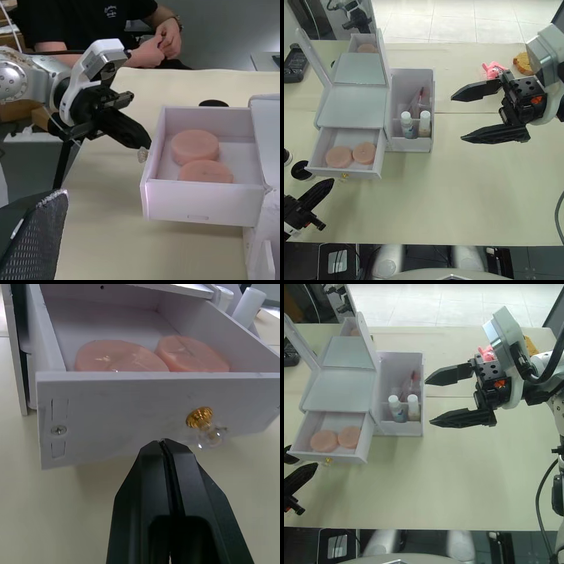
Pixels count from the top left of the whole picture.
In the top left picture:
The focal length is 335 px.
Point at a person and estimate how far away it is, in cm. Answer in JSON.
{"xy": [92, 3], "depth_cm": 103.1}
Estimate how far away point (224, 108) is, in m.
0.386
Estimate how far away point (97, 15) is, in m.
1.056
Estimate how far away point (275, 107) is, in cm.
36.8
